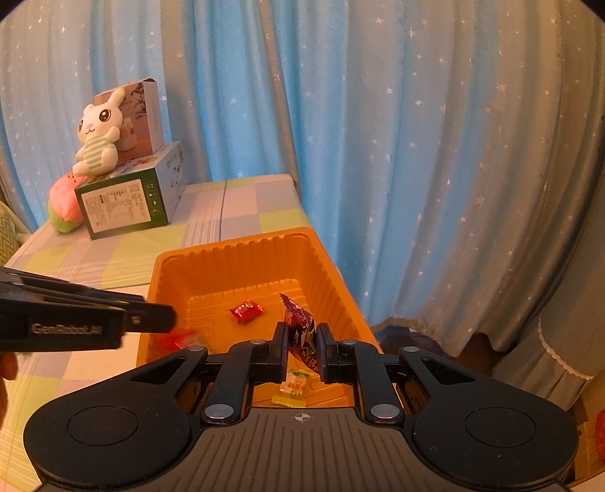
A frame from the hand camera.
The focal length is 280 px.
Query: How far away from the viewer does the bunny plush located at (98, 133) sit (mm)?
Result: 427 mm
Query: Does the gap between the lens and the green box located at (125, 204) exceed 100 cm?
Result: no
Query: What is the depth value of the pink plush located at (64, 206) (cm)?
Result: 47.9 cm
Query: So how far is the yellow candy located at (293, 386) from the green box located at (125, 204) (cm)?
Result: 48.2 cm
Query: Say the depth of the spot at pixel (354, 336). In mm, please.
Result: 248 mm
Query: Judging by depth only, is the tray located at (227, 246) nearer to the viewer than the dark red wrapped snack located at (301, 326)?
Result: no
